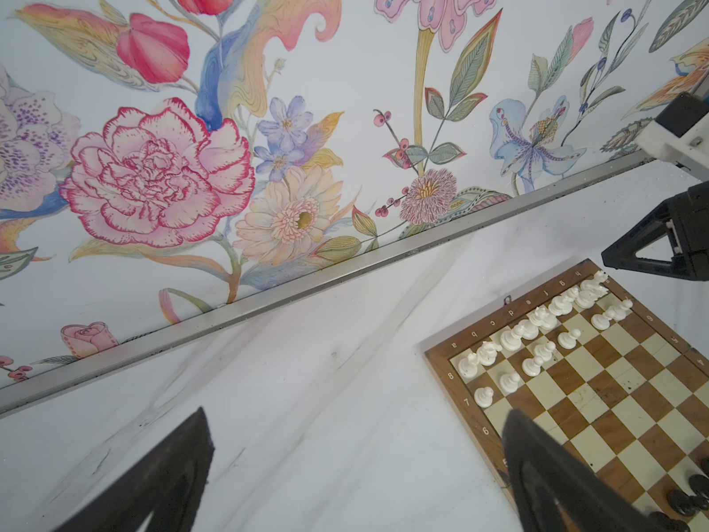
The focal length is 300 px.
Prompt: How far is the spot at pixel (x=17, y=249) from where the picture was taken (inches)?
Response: 10.3 inches

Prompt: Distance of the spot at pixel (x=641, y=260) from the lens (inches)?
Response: 10.9 inches

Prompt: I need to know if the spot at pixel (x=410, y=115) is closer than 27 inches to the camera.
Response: Yes

